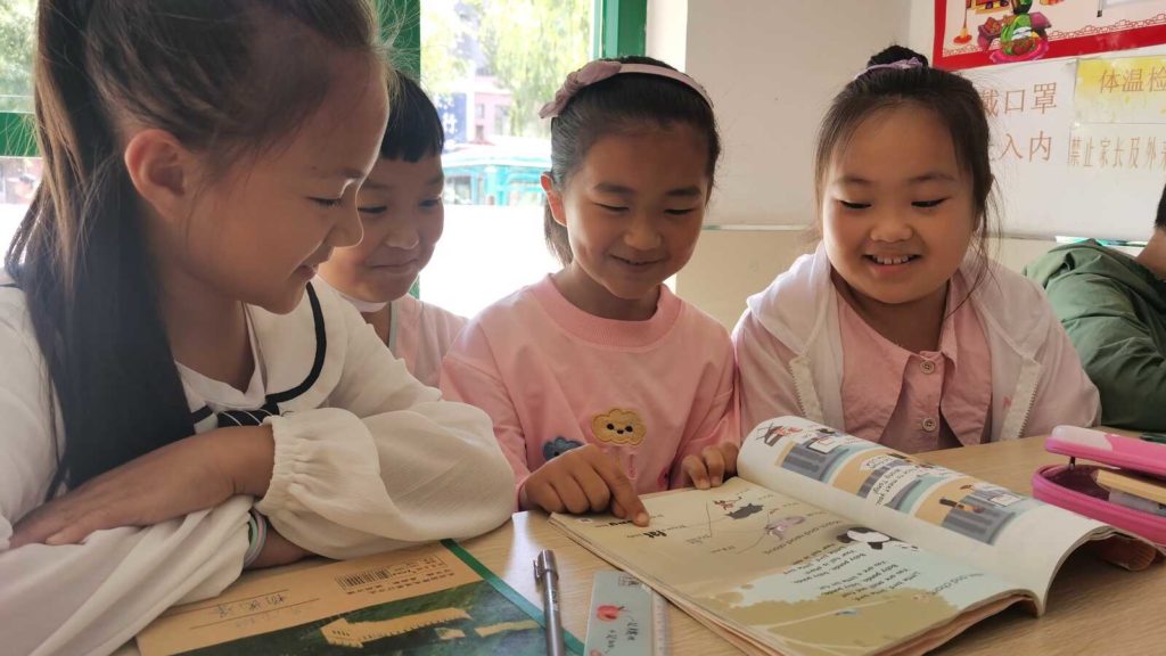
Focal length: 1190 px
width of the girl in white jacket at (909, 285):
36.0 centimetres
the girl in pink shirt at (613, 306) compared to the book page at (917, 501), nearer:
the book page
